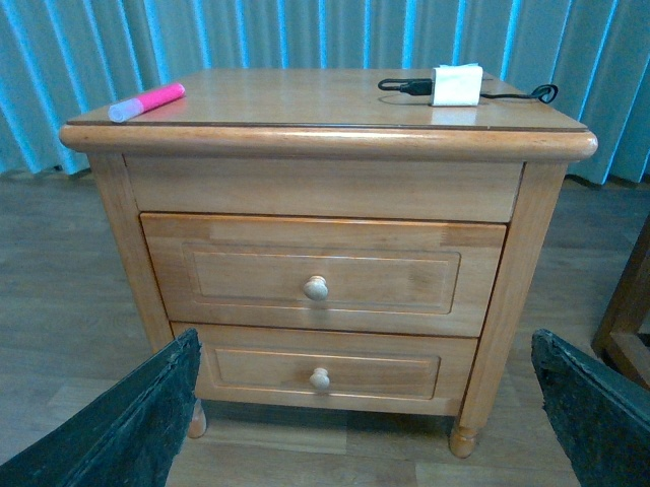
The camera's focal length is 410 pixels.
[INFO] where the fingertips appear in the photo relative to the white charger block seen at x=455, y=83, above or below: Below.
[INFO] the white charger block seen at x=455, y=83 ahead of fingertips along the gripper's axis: 35.9 cm.
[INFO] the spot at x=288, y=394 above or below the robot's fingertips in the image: Below.
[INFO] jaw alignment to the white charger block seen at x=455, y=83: Right by 12.1 cm / up by 1.1 cm.
